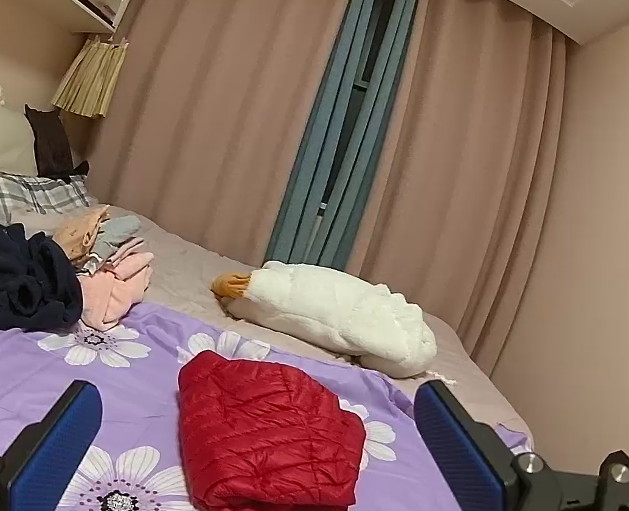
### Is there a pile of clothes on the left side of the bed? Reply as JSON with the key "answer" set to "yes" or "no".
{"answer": "yes"}

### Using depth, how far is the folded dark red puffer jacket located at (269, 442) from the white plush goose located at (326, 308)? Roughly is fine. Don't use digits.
Forty-six centimetres

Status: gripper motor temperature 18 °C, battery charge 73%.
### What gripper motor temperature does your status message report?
The gripper motor temperature is 18 °C.

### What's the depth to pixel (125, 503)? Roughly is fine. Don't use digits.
Thirty-two centimetres

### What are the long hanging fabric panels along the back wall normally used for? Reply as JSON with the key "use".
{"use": "covering a window to block light and give privacy"}

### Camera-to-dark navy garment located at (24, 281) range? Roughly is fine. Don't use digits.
Fifty-seven centimetres

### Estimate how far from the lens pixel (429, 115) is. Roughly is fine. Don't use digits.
One hundred forty-nine centimetres

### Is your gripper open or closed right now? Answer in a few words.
It is open.

